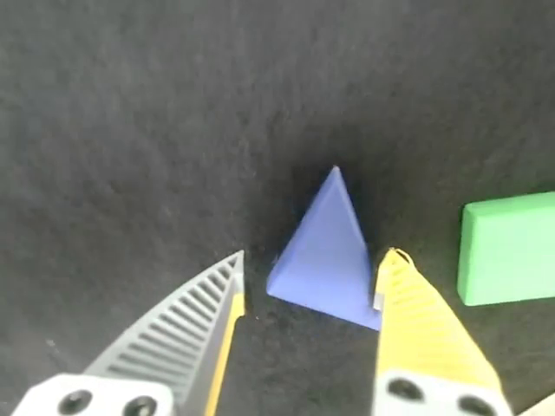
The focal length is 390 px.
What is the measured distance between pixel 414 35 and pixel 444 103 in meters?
0.02

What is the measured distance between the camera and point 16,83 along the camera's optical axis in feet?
0.30

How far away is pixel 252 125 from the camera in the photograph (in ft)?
0.32

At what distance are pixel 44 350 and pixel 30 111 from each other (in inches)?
3.74

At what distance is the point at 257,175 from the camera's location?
0.341 ft

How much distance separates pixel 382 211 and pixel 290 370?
7.7 cm

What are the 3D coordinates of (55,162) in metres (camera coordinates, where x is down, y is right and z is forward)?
(-0.010, -0.055, 0.102)

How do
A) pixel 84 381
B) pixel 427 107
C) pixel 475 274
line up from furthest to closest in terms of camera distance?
pixel 475 274 > pixel 427 107 > pixel 84 381

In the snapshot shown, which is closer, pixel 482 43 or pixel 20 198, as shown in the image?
pixel 482 43

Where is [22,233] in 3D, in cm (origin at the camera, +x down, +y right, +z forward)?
(0.9, -7.1, 11.5)

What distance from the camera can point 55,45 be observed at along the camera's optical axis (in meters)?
0.09

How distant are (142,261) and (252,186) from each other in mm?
43

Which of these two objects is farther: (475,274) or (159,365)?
(475,274)

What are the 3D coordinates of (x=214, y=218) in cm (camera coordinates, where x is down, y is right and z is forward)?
(0.5, -1.5, 11.2)

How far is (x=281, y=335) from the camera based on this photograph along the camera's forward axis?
14.0 cm

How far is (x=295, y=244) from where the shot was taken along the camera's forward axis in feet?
0.38

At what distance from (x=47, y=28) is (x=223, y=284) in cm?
7.4

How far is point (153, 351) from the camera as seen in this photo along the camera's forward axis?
0.283 feet

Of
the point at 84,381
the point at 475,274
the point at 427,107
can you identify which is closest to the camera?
the point at 84,381

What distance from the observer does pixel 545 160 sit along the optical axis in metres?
0.10

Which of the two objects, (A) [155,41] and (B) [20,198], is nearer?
(A) [155,41]

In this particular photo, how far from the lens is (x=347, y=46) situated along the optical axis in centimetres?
8.6

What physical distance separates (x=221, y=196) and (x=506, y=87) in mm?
74
